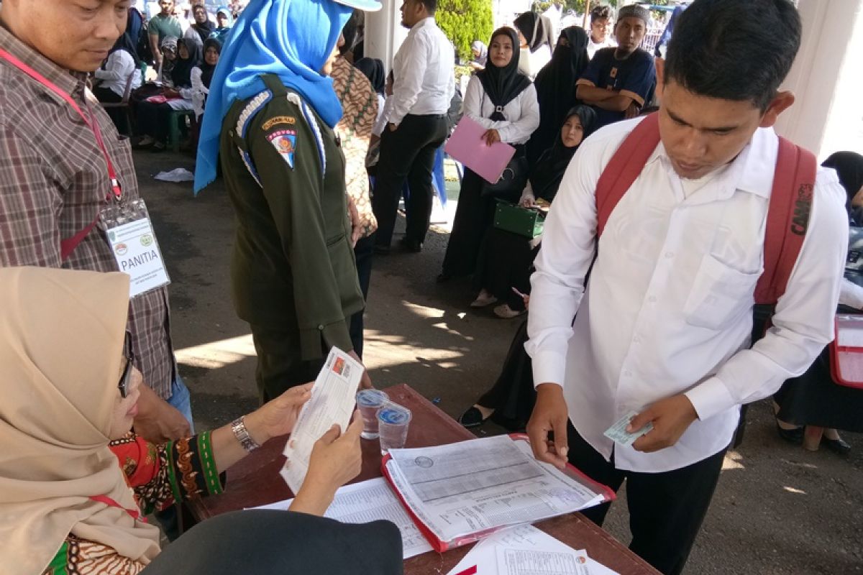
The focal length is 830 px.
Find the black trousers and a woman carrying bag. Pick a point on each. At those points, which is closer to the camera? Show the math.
Black trousers: pixel (411, 167), depth ≈ 508.3 cm
Woman carrying bag: pixel (505, 125), depth ≈ 451.0 cm
Compare the depths: 451.0 < 508.3
Closer to the camera: woman carrying bag
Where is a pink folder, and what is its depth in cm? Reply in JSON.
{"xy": [478, 150], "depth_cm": 443.6}
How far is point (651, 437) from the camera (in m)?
1.897
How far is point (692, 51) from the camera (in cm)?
171.6
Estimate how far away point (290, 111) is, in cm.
221.5
